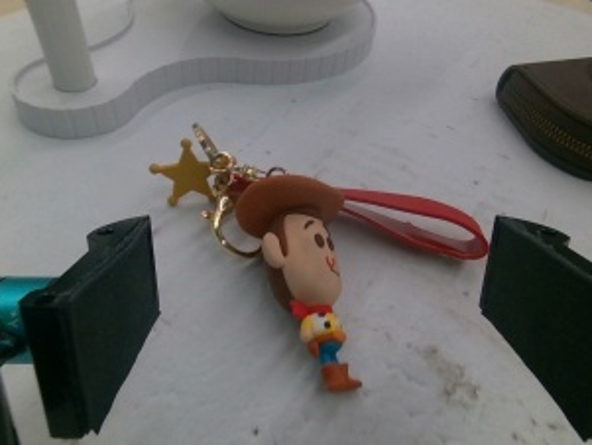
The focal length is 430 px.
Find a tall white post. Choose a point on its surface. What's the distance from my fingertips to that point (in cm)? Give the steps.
Where the fingertips would meet: pixel (317, 264), depth: about 11.4 cm
Tall white post: pixel (56, 18), depth: about 18.4 cm
Ahead = object depth - fingertip depth = 18.4 - 11.4 = 7.0 cm
Right of the fingertips: about -10.7 cm
Down from the fingertips: about -10.2 cm
Distance = sqrt(ahead^2 + right^2 + down^2) = sqrt(7.0^2 + (-10.7)^2 + (-10.2)^2) = 16.4 cm
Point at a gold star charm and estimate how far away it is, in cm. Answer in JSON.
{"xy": [189, 172], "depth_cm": 17.2}
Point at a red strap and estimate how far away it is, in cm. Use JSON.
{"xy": [463, 249], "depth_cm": 17.1}
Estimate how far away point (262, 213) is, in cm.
14.7
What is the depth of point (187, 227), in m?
0.172
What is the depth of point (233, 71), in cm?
24.4
